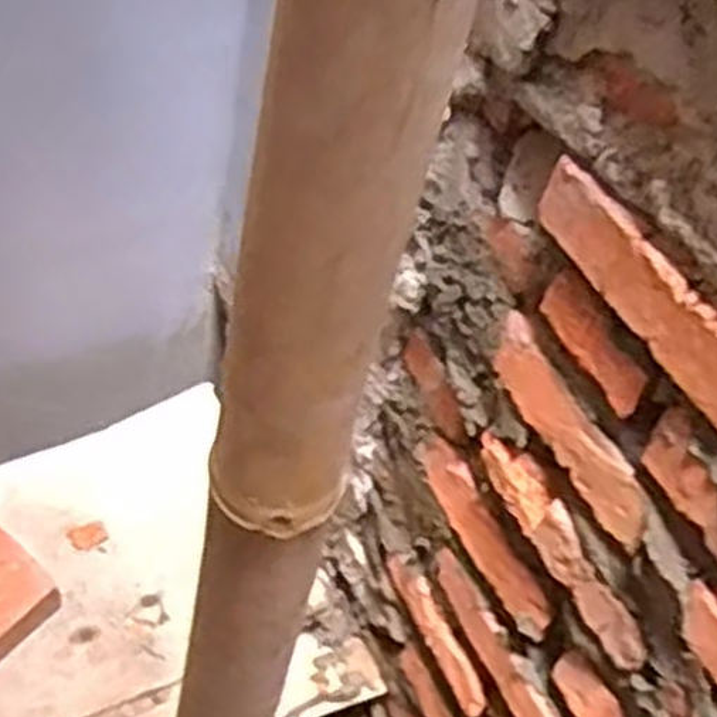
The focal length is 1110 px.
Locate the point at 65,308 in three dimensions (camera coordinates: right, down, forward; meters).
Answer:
(-0.333, -0.058, 1.227)

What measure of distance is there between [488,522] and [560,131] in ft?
1.08

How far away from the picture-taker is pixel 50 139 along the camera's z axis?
3.623 ft

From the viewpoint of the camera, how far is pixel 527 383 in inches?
30.50

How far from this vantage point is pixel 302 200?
16.68 inches

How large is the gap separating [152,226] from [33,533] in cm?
35.8

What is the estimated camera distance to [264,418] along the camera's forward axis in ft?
1.67

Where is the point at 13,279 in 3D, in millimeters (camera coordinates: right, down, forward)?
(-385, -88, 1196)

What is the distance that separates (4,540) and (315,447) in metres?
0.62

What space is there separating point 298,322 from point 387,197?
74 mm

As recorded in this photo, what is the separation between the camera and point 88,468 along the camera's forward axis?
3.733 feet

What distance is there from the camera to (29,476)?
3.698ft

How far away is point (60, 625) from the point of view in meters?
1.04

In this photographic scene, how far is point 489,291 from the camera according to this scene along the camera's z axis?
79.7 centimetres

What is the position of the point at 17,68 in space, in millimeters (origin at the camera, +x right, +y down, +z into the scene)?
(-325, -277, 1017)

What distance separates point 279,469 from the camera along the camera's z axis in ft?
1.75
